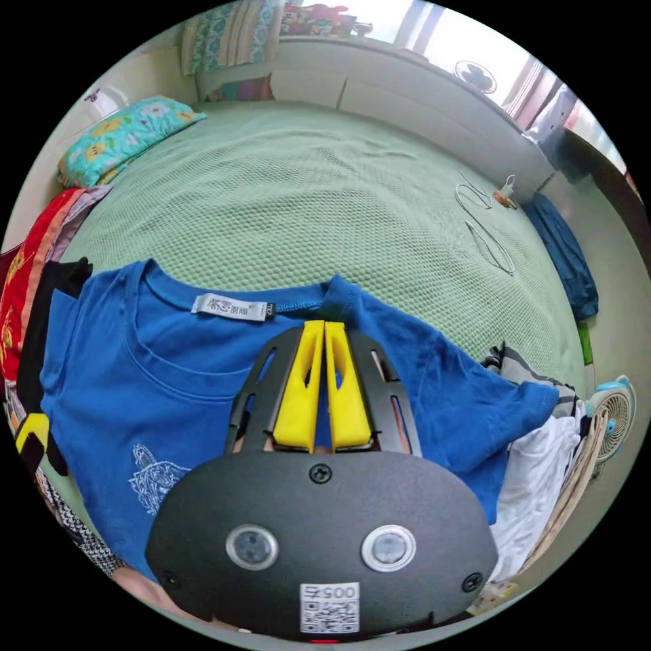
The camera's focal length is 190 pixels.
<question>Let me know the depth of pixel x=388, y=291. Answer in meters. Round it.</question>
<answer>0.17 m.</answer>
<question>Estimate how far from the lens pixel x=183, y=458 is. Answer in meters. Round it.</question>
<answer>0.10 m.</answer>
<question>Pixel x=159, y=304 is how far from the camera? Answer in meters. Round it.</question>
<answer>0.12 m.</answer>
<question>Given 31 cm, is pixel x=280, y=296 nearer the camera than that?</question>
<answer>Yes.</answer>
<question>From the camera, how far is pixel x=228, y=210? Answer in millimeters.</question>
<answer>173 mm.</answer>
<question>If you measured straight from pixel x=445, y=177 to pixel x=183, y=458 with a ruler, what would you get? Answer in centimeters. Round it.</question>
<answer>74 cm.</answer>
